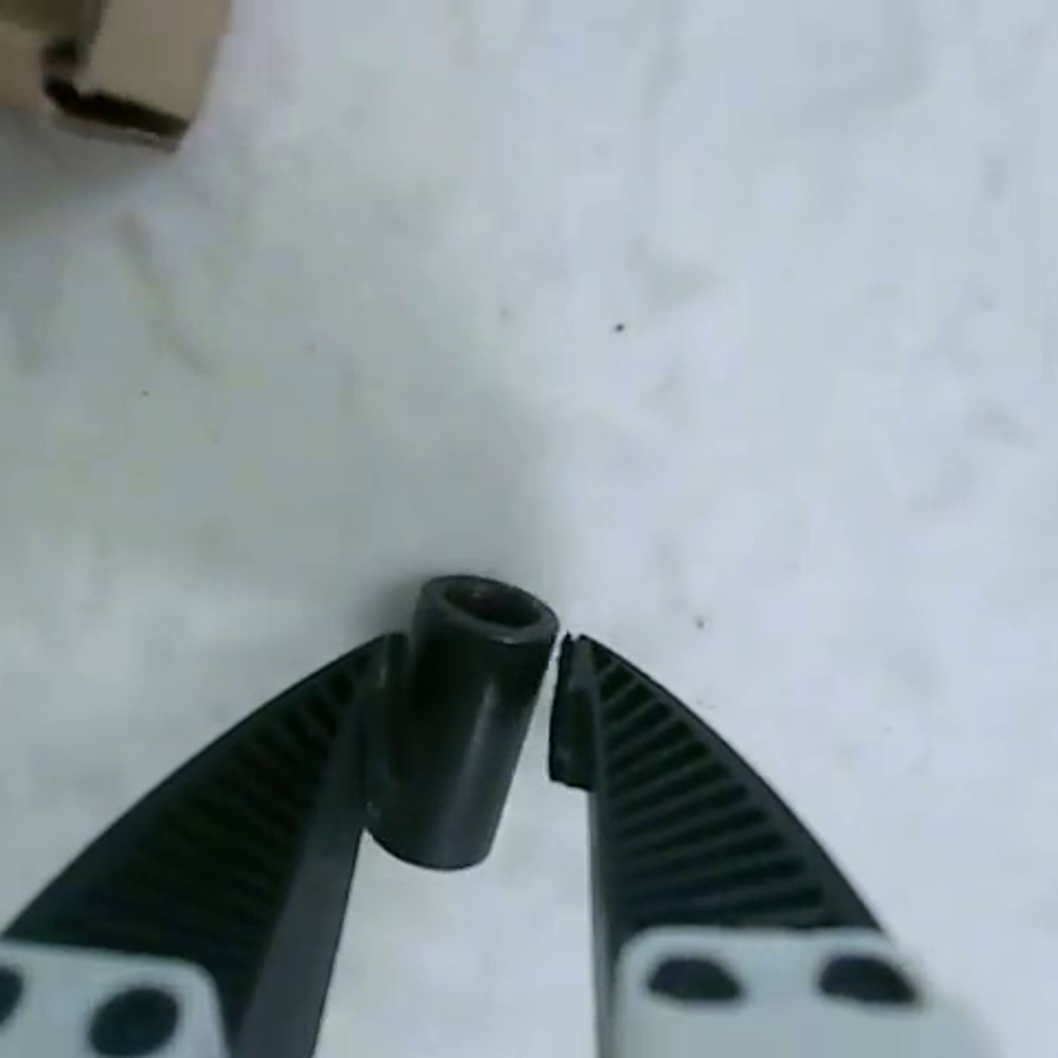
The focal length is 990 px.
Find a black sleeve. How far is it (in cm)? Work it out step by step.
Location: (455, 761)
Endpoints: (407, 860), (500, 582)
Size in pixels = √((500 - 407)² + (860 - 582)²) = 293 px
Physical size ≈ 3.7 cm
Depth = focal length · physical size / size in pixels = 990 · 3.7 / 293 = 12.5 cm
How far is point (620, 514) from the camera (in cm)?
13.5
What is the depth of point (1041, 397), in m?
0.131
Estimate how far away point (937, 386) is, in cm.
13.0
